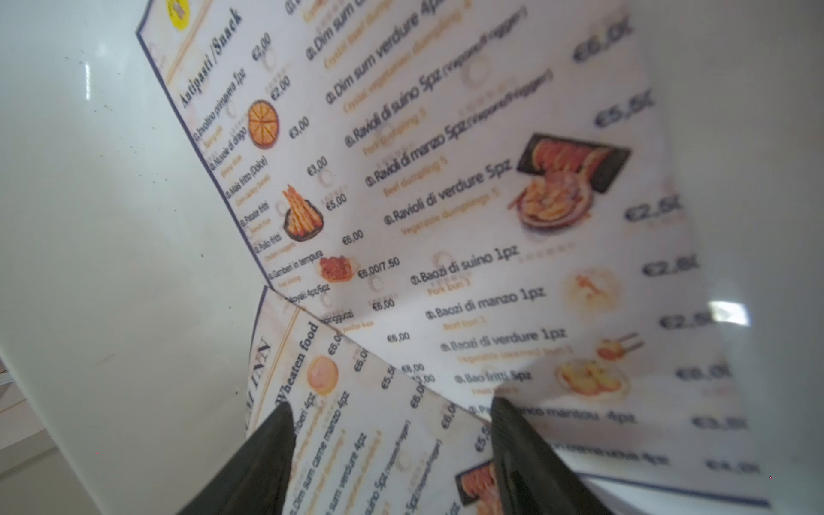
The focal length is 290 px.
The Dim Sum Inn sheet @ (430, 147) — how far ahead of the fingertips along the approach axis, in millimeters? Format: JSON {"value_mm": 15}
